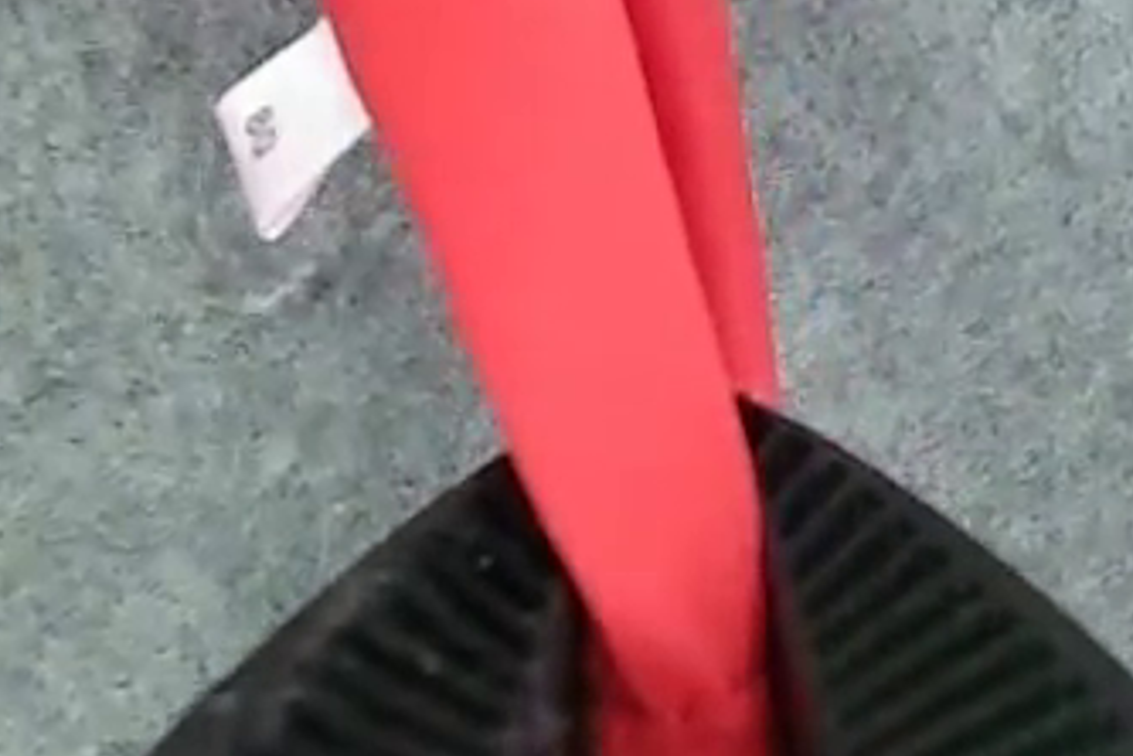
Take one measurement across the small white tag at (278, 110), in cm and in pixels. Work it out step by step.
True size ≈ 2.0 cm
Edge pixels: (250, 72), (325, 173)
Apparent size = sqrt((325 - 250)^2 + (173 - 72)^2) = 126 px
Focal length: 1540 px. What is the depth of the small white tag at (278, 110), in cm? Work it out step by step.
Distance from the camera = focal length * true size / apparent size = 1540 * 2.0 / 126 = 24.4 cm
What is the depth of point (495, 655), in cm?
10.4
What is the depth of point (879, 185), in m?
0.29
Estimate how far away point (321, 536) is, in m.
0.26
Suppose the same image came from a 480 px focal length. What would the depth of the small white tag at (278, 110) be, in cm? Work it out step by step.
Distance from the camera = focal length * true size / apparent size = 480 * 2.0 / 126 = 7.6 cm
